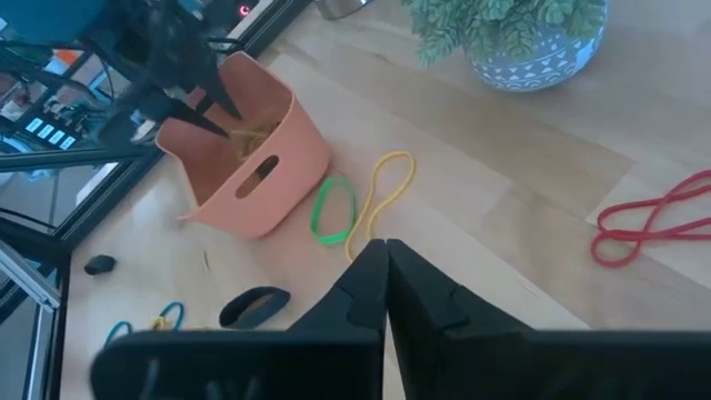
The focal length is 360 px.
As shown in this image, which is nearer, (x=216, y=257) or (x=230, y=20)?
(x=230, y=20)

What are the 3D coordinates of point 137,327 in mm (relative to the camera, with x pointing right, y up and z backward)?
(-232, -137, -384)

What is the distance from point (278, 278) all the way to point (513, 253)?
0.625 feet

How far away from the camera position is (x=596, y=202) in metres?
0.21

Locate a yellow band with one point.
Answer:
[372,215]

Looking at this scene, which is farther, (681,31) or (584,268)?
(681,31)

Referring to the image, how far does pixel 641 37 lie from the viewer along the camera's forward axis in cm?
24.6

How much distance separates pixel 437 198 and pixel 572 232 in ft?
0.30

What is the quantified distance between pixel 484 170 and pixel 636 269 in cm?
10.7

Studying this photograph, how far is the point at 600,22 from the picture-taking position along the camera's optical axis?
0.20m

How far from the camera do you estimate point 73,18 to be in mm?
230

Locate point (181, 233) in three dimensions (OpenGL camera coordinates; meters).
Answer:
(-0.207, -0.041, -0.432)

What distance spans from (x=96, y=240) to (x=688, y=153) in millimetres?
687

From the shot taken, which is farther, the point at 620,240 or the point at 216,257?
the point at 216,257

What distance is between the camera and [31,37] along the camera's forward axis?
22.5cm

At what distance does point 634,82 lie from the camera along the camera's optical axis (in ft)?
0.76

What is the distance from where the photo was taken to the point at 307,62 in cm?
48.2

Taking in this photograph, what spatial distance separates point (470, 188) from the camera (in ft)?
0.85
